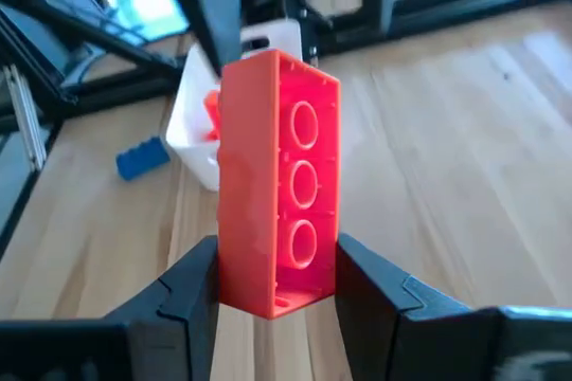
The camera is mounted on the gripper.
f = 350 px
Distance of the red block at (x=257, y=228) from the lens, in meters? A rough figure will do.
about 0.09 meters

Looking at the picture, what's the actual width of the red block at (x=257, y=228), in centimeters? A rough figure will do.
about 3 centimeters

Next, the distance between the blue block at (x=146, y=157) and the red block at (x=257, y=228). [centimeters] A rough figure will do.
about 38 centimeters

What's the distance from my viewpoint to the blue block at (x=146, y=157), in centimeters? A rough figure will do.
about 44 centimeters

